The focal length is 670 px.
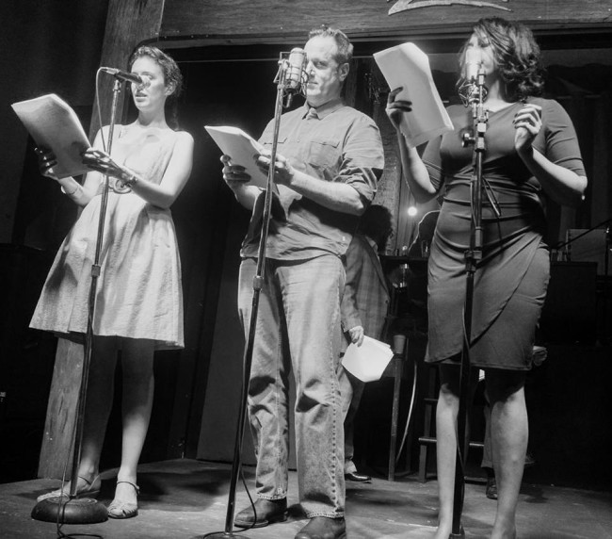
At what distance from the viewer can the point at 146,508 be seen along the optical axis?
235cm

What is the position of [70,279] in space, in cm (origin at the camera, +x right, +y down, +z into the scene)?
(-83, 3, 237)

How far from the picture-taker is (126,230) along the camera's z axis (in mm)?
2371

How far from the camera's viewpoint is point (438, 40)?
2832 millimetres

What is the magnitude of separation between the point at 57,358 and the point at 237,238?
4.79ft

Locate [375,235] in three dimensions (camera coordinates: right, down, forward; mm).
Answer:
(384, -191, 3723)

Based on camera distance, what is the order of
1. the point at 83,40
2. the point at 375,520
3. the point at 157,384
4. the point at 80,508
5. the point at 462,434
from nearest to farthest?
the point at 462,434, the point at 80,508, the point at 375,520, the point at 157,384, the point at 83,40

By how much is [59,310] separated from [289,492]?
4.46 feet

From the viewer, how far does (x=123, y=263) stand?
2346 mm

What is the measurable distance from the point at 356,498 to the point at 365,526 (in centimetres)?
74

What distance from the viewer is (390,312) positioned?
4605 mm

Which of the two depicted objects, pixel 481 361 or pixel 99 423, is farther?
pixel 99 423

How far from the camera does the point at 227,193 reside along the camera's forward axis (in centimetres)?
416

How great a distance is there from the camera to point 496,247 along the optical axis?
193 centimetres

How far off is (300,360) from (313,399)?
0.12m

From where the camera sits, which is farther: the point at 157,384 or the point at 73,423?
the point at 157,384

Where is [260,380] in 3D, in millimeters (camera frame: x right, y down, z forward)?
(-153, 372, 2254)

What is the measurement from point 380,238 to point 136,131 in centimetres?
170

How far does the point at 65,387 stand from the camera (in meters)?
2.95

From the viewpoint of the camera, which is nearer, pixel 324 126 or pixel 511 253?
pixel 511 253

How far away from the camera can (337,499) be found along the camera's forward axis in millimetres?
1994

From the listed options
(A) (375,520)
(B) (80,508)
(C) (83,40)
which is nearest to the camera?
(B) (80,508)

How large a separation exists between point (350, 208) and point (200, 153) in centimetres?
195
